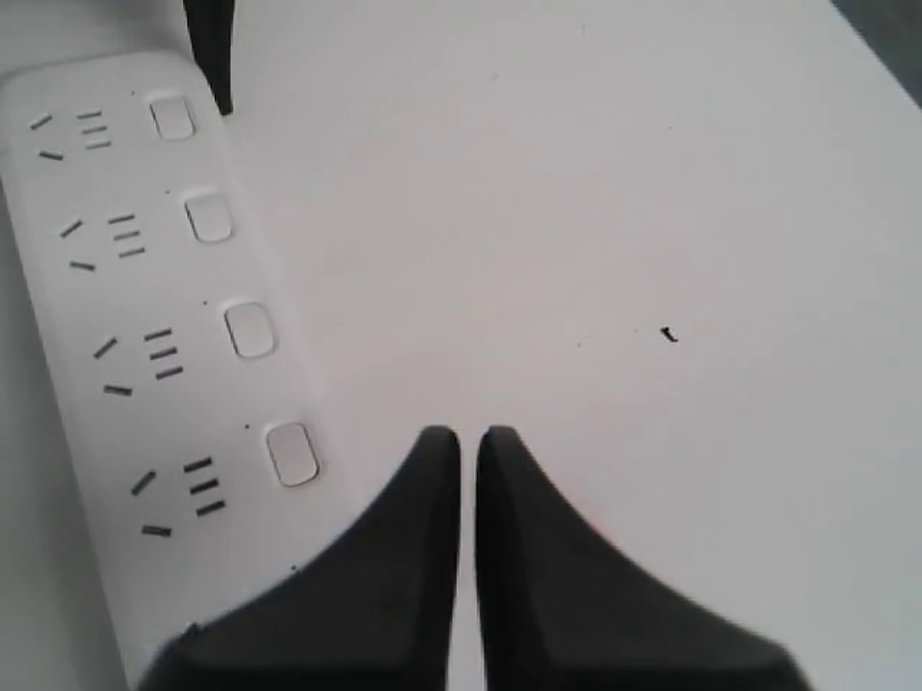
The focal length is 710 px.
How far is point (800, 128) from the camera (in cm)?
35.7
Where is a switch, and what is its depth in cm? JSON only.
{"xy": [290, 445], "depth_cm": 21.1}
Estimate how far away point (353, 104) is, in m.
0.304
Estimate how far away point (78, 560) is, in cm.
21.1
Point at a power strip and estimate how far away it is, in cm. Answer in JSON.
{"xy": [216, 490], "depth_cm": 20.1}
